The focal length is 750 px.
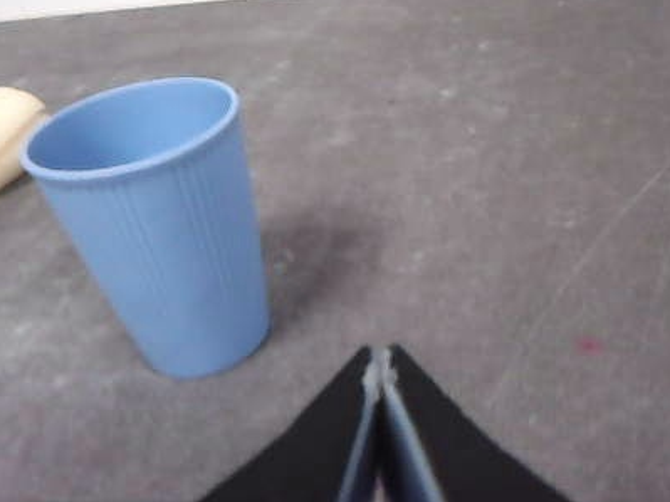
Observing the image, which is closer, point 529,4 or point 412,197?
point 412,197

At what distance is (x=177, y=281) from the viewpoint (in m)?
0.291

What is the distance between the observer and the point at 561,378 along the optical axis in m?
0.283

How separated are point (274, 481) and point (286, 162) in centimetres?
40.3

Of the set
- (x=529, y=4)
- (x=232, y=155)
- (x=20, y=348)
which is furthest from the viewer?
(x=529, y=4)

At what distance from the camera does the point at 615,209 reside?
14.30 inches

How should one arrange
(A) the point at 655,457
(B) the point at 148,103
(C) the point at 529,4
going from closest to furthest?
1. (A) the point at 655,457
2. (B) the point at 148,103
3. (C) the point at 529,4

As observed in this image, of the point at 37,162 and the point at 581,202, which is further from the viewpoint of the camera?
the point at 581,202

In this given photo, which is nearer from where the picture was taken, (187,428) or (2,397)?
(187,428)

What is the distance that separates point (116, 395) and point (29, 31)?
64.0 cm

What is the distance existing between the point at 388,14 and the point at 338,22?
46 millimetres

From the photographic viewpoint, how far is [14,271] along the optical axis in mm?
430

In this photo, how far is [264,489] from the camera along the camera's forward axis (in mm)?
79

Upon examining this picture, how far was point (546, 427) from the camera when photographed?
26.7cm

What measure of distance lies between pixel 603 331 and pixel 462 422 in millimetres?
224

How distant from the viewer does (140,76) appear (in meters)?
0.654

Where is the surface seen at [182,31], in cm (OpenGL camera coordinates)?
(-14.8, 21.4, -73.9)

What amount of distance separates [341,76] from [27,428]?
0.350 metres

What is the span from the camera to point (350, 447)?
8.9 cm

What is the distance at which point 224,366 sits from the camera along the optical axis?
325mm

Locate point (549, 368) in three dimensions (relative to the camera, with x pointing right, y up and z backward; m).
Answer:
(0.083, -0.045, -0.289)

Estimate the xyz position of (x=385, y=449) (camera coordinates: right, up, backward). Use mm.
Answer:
(7, -29, -112)

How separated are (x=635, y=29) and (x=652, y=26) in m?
0.013
